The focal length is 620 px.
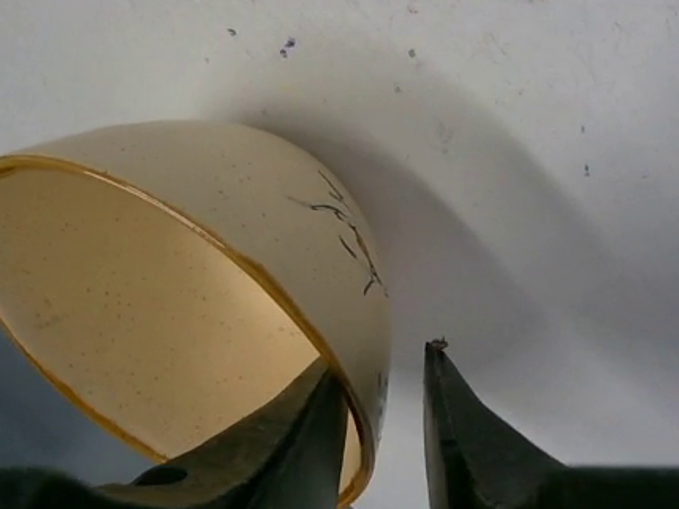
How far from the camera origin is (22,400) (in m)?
0.443

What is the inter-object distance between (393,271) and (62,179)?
9.1 centimetres

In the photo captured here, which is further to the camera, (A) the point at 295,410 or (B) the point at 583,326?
(B) the point at 583,326

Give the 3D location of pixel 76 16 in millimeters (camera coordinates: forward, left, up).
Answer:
(186, 73, 67)

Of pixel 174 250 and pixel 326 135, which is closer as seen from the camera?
pixel 326 135

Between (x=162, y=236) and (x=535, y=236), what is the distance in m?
0.110

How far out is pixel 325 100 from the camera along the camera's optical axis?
0.161 meters

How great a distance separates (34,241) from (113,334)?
0.038m

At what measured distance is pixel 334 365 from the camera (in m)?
0.121

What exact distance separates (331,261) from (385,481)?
18.0 centimetres

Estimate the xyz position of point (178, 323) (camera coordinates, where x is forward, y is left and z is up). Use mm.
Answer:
(200, 50, -22)

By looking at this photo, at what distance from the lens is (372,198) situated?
0.570ft

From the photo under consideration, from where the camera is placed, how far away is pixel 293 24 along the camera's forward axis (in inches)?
5.98

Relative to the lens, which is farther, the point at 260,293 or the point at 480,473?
the point at 260,293

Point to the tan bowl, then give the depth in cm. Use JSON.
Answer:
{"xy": [173, 304], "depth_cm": 20.0}

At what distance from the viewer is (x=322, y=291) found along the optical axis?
0.122 m

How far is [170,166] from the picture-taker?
123 millimetres

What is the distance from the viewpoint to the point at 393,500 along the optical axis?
0.937ft
